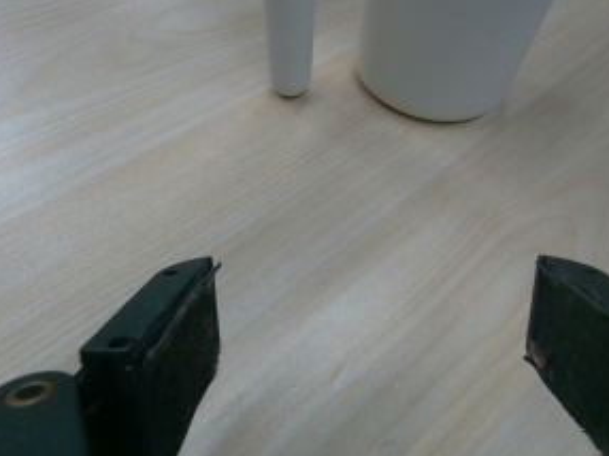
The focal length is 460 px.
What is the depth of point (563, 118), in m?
0.21
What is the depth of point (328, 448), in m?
0.12
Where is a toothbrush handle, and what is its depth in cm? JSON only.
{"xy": [299, 41], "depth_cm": 17.3}
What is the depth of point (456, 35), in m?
0.16
